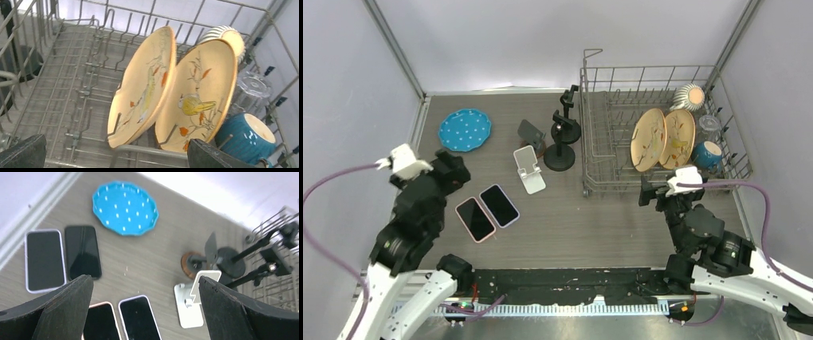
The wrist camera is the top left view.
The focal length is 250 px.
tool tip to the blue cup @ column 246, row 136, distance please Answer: 29.7 centimeters.
